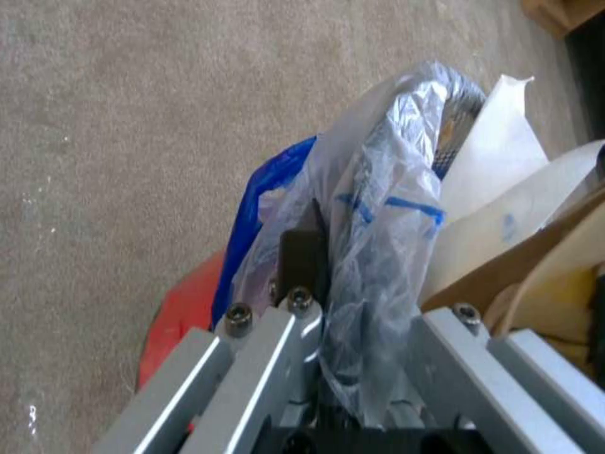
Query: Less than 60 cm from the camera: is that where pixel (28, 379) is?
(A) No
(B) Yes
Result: B
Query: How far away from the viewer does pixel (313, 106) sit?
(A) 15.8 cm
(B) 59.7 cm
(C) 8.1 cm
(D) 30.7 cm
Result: B
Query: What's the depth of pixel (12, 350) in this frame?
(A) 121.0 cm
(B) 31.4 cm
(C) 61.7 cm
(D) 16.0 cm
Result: B
